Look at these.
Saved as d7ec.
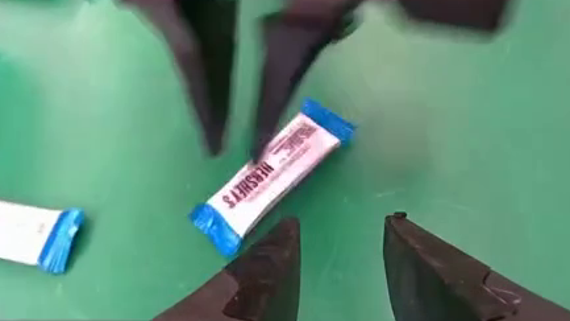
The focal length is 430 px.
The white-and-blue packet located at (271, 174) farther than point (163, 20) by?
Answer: 59 mm.
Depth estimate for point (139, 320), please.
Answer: 206 mm.
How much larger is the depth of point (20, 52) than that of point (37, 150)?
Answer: 51 mm.
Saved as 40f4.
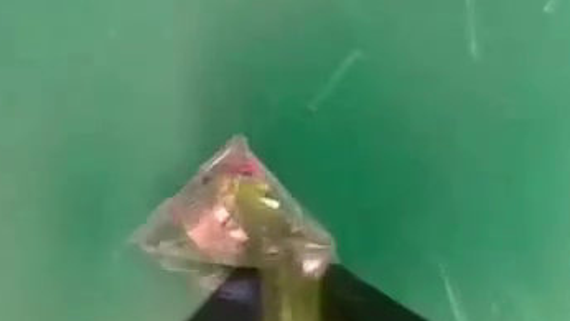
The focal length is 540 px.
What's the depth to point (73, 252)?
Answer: 107 mm.
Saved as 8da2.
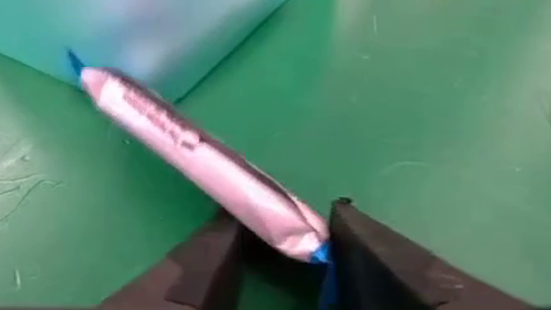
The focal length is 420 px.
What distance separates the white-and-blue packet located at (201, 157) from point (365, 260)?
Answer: 41 mm.
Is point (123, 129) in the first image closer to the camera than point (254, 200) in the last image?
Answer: No.
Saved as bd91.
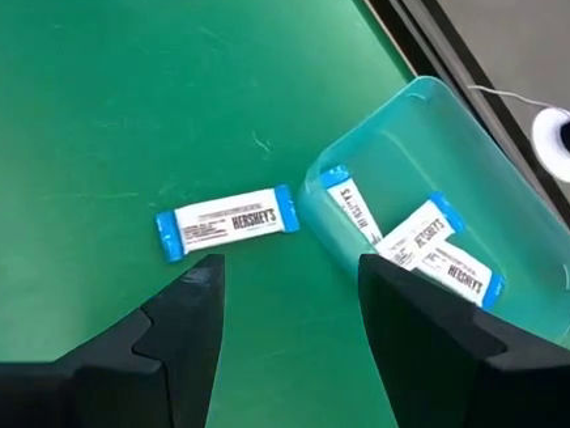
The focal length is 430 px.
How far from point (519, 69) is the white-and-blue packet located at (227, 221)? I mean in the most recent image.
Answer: 1812 mm.
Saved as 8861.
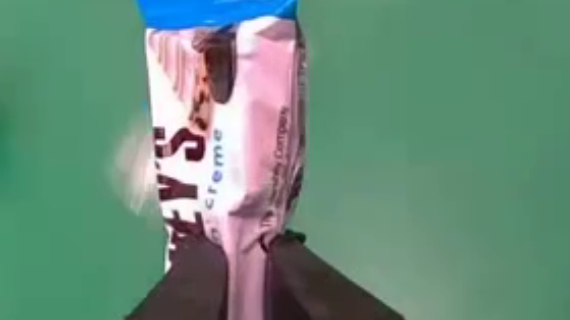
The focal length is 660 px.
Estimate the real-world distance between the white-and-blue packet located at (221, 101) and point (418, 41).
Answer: 169 mm.
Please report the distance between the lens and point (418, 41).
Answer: 256 mm.
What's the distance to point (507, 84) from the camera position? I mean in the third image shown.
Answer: 150 mm.
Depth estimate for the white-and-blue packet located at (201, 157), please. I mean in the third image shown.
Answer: 92 mm.
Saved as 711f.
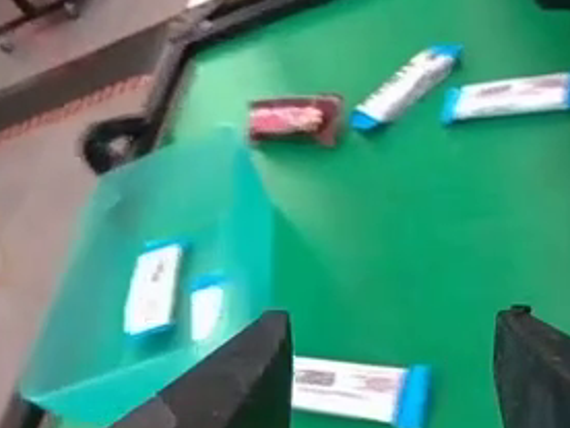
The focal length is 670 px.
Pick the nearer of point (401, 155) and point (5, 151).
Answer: Point (401, 155).
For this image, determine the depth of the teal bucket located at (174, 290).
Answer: 455 mm.
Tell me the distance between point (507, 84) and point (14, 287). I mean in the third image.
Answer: 163 mm.
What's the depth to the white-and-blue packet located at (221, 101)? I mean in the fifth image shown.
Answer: 102 mm.
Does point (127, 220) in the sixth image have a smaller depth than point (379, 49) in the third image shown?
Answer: No.
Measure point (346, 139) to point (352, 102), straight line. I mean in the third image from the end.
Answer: 89 mm.
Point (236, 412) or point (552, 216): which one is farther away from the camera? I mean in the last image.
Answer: Point (552, 216).
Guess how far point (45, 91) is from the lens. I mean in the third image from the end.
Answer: 276 mm.
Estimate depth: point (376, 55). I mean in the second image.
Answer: 102 mm.
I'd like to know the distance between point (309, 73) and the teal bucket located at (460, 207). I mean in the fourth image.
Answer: 162 mm.
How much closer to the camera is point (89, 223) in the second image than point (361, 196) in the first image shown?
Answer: 111 mm.
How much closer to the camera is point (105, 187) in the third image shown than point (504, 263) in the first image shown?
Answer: 74 mm.
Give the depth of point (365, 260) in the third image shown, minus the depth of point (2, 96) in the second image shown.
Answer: -21 mm.
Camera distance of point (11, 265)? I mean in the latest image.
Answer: 2504 mm.
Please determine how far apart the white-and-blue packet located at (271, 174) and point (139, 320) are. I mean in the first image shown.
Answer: 94 mm.
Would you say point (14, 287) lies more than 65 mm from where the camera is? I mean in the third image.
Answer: Yes.
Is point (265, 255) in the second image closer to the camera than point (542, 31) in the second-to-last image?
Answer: Yes.
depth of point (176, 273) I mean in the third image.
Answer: 68 mm.
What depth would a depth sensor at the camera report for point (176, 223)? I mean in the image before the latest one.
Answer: 108 mm.
